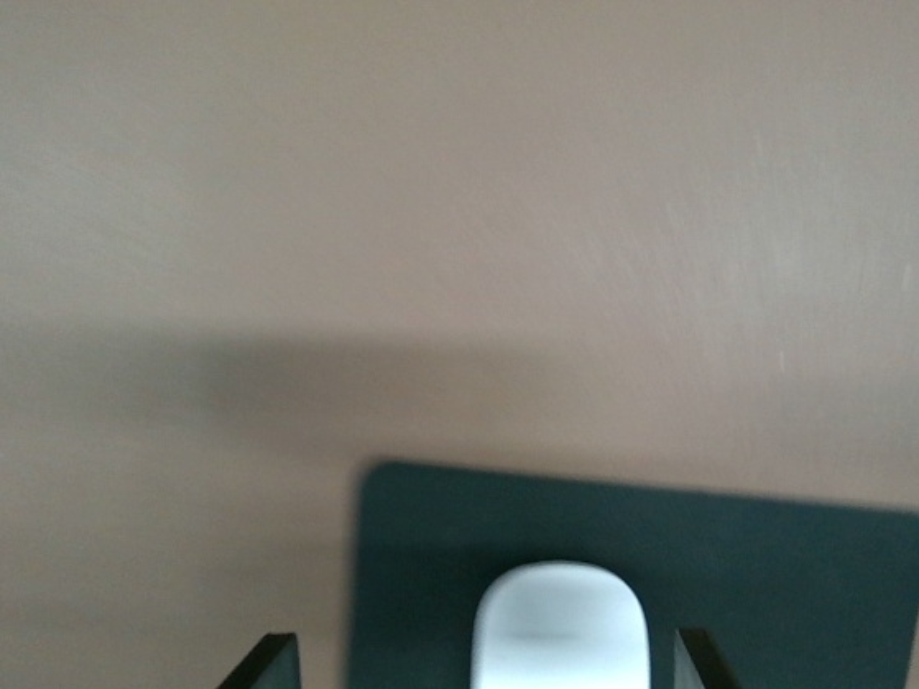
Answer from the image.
Along the hand's up/down axis, how far is the white mouse from the gripper's pointing line? 0.022 m down
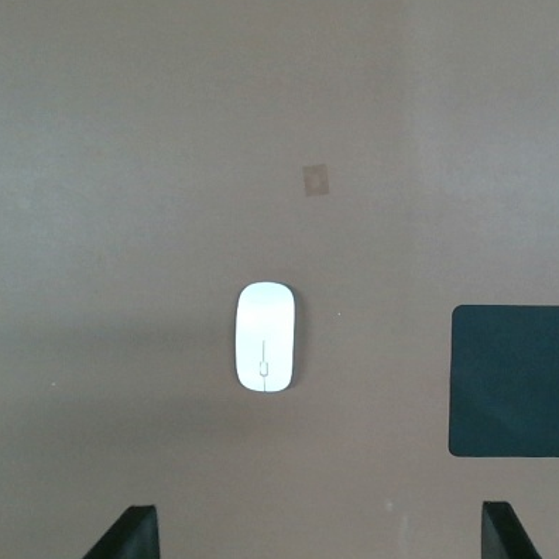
Along the hand's up/down axis, how far is the mouse from the gripper's pointing line? 0.028 m up
